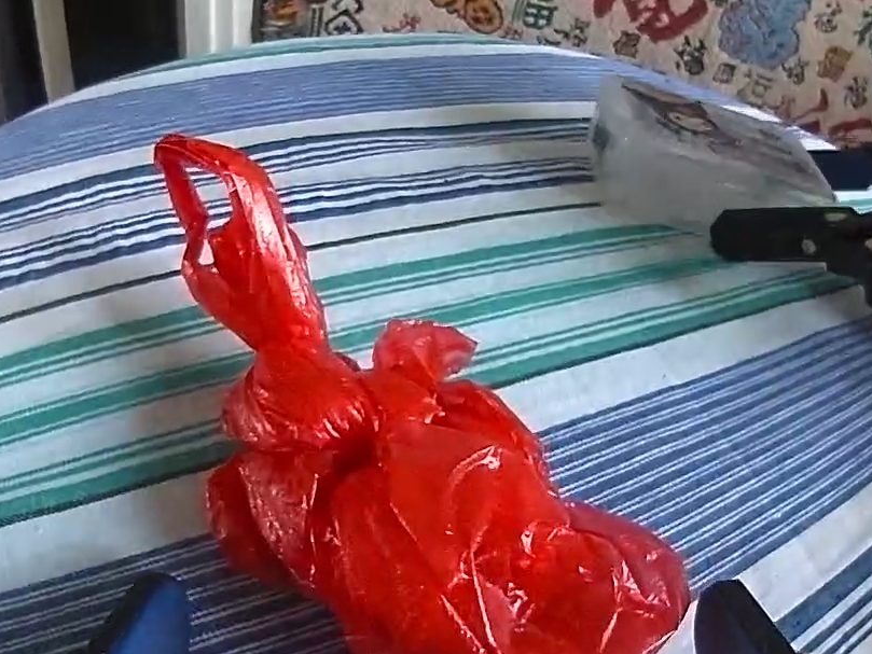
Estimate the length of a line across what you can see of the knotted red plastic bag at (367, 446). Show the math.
True span ~ 5.8 cm
Edge pixels: (259, 579), (460, 333)
Span in the image = sqrt((460 - 259)**2 + (579 - 333)**2) = 318 px
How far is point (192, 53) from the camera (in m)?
0.418
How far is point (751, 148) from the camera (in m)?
0.213
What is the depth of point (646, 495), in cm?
14.8
